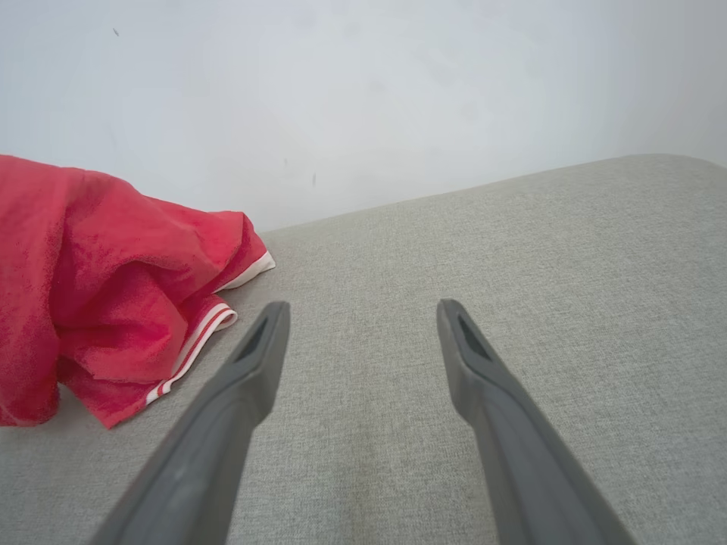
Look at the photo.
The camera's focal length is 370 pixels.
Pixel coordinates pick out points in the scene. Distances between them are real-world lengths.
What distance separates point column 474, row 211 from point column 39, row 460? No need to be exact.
About 37 cm.

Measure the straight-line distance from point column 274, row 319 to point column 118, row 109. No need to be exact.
About 55 cm.

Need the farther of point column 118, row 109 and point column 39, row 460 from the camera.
Point column 118, row 109.

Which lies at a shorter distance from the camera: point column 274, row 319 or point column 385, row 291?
Point column 274, row 319.

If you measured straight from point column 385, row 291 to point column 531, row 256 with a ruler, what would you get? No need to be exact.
About 11 cm.

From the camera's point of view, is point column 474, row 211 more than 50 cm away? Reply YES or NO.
NO.

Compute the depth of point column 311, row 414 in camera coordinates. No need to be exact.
About 20 cm.

